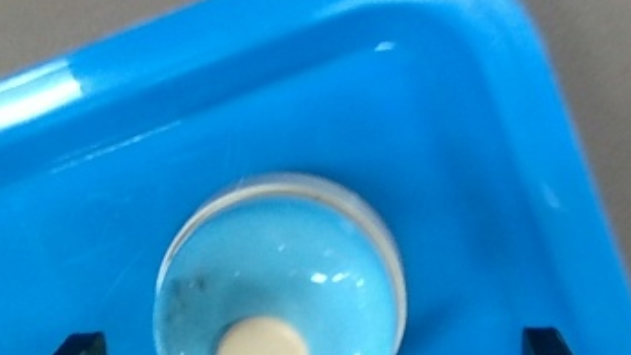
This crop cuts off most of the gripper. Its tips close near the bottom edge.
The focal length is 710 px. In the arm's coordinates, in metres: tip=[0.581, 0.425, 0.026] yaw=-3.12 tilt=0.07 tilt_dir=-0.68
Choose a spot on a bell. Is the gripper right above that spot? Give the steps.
Bell: pixel (279, 308)
Going straight down, the gripper lands at: (314, 343)
Error right in the picture ~ -0.006 m
Error up in the picture ~ 0.012 m
Picture right, in the arm's axes = (cos(yaw), sin(yaw)) = (cos(-3.12), sin(-3.12)) = (-1.000, -0.022)
Picture up, in the arm's axes = (-sin(yaw), cos(yaw)) = (0.022, -1.000)
Move = error right * picture right + error up * picture up = -0.006 * (-1.000, -0.022) + 0.012 * (0.022, -1.000) = (0.006, -0.012) m
New position = tip + move = (0.581, 0.425) + (0.006, -0.012) = (0.587, 0.413) m
Length of the move = sqrt(0.006**2 + (-0.012)**2) = 0.013 m
Lined up (within 0.02 m)? 0.013 < 0.02, so yes
